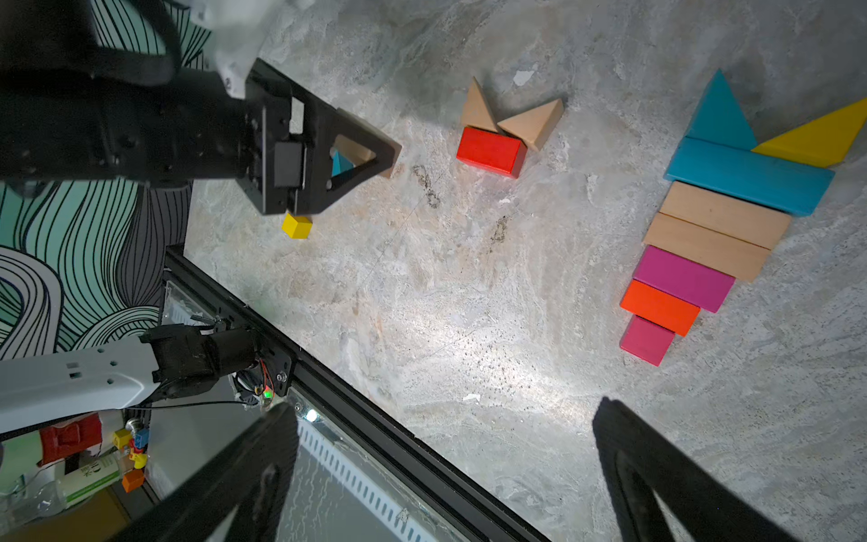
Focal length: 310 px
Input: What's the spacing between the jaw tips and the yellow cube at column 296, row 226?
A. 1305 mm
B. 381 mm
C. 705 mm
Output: B
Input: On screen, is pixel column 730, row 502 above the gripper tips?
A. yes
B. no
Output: B
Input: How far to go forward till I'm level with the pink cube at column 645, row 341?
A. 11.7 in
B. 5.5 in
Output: B
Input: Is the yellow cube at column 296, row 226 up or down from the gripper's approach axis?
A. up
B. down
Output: B
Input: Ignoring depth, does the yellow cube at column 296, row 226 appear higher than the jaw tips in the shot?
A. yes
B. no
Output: A
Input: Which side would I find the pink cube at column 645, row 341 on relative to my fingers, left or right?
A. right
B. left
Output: A
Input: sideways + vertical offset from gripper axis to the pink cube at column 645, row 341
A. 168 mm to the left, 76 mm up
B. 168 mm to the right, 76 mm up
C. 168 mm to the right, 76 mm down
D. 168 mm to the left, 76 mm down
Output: C
